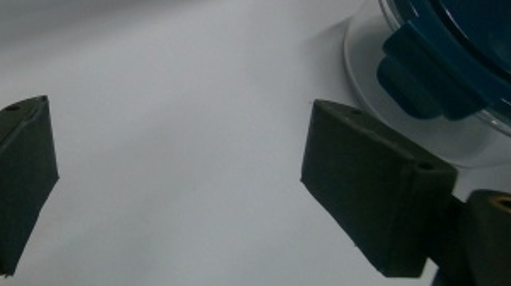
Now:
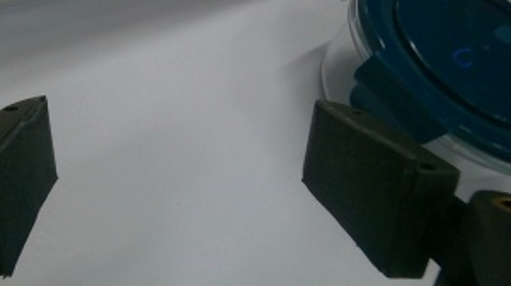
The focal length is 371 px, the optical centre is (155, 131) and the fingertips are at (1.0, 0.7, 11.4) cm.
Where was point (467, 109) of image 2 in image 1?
[509, 82]
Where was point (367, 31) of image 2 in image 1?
out of view
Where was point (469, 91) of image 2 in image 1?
out of view
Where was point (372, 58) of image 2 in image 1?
[404, 27]
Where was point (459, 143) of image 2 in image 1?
[498, 118]
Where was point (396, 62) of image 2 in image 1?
[430, 31]
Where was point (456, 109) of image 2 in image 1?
[497, 82]
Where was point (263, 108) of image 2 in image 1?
[281, 88]
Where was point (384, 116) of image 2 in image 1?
[414, 91]
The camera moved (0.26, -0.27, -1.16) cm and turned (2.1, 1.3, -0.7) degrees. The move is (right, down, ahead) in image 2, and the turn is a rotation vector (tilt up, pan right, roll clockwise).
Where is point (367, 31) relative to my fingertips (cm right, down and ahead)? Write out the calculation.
In image 1: out of view, so can't triangulate
Depth ≈ 19.7 cm
Right of the camera ≈ 11.4 cm
Down from the camera ≈ -5.4 cm
Offset = (right, down, depth) - fingertips = (11.4, -5.4, 19.7) - (1.0, 0.7, 11.4) = (10.4, -6.1, 8.3) cm
If I closed now, would that point be between the fingertips? no
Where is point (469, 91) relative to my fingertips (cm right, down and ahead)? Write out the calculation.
In image 1: out of view, so can't triangulate
Depth ≈ 18.5 cm
Right of the camera = (x - centre x) * depth / focal length = (469 - 155) * 18.5 / 371 = 15.7 cm
Down from the camera = (y - centre y) * depth / focal length = (91 - 131) * 18.5 / 371 = -2.0 cm
Offset = (right, down, depth) - fingertips = (15.7, -2.0, 18.5) - (1.0, 0.7, 11.4) = (14.7, -2.7, 7.1) cm
If I closed now, would that point be between the fingertips? no
